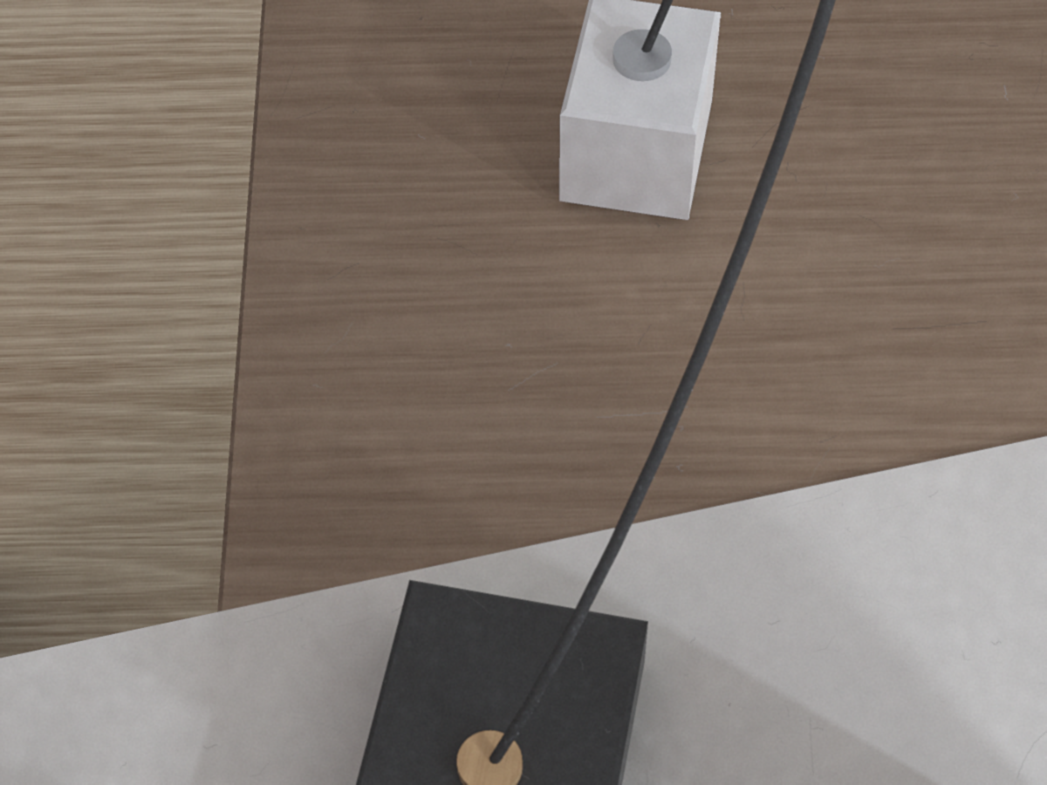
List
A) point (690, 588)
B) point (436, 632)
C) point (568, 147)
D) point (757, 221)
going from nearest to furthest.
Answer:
point (757, 221)
point (436, 632)
point (690, 588)
point (568, 147)

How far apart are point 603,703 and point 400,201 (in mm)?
257

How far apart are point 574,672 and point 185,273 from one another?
120.8 centimetres

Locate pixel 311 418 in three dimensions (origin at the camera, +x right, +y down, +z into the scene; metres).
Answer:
(-0.081, 0.010, 0.758)

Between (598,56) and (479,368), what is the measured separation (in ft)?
0.43

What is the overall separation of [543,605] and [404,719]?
2.42 inches

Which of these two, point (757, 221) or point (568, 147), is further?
point (568, 147)

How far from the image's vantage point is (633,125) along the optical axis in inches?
29.97

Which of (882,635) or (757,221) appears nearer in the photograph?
(757,221)

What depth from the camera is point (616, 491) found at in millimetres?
738

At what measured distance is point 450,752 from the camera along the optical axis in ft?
2.10

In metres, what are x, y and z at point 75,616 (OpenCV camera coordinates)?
(-0.365, 0.182, 1.612)

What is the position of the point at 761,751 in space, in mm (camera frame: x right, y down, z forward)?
(81, 123, 678)

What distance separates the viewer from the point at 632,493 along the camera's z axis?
557mm

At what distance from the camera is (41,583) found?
1629 mm

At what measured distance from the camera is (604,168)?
0.79m

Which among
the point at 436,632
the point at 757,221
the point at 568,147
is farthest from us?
the point at 568,147

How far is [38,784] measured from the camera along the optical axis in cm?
67.5

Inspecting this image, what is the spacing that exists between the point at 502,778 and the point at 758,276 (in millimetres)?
255

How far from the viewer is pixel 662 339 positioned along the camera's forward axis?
77.6 cm

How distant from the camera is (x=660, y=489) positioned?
73.8 cm

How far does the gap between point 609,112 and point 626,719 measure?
9.59 inches

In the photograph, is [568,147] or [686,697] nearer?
[686,697]
